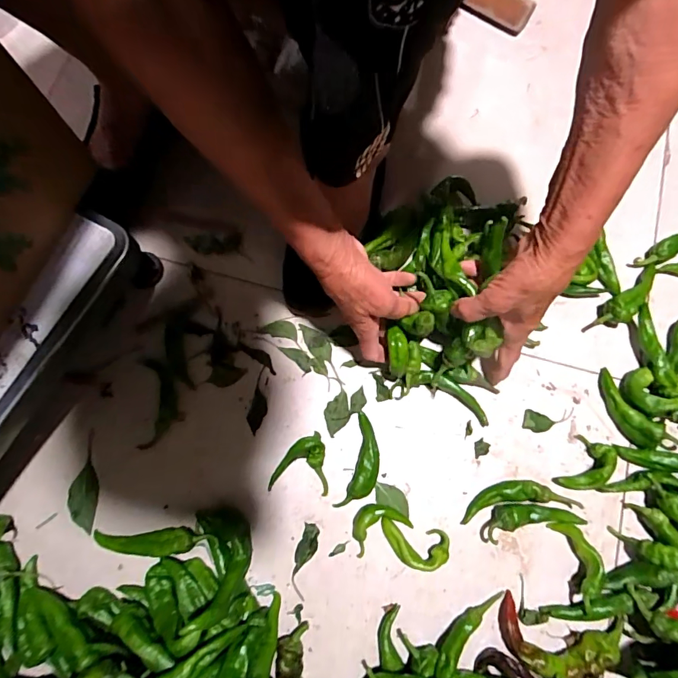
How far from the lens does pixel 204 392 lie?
18.97 inches

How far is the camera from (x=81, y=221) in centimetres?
42.9

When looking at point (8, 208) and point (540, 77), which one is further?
point (540, 77)

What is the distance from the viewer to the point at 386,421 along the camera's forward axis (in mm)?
474

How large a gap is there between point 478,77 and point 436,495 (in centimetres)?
54.1

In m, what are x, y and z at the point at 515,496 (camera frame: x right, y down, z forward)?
(0.180, 0.161, 0.439)

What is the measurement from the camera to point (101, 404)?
1.583ft

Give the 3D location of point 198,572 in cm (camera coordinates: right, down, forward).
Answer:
(-13.7, 22.9, 41.8)

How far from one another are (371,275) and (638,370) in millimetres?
327

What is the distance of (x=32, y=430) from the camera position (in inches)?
16.55

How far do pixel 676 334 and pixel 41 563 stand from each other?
0.720 m

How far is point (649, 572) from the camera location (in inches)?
16.14

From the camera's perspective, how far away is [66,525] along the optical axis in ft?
1.454

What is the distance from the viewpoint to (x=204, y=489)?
44.9 centimetres

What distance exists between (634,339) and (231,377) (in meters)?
0.461

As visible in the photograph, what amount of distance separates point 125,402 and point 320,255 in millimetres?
288

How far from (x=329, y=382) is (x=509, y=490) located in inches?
8.62

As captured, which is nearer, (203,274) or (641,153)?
(641,153)

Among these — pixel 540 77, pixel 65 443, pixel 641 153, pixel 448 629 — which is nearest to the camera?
pixel 641 153

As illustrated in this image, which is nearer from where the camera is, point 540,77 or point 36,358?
point 36,358

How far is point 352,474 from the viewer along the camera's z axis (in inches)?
18.04

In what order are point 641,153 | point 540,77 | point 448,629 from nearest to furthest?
point 641,153
point 448,629
point 540,77

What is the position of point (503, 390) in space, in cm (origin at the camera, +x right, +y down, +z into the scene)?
(18.3, 5.8, 48.3)
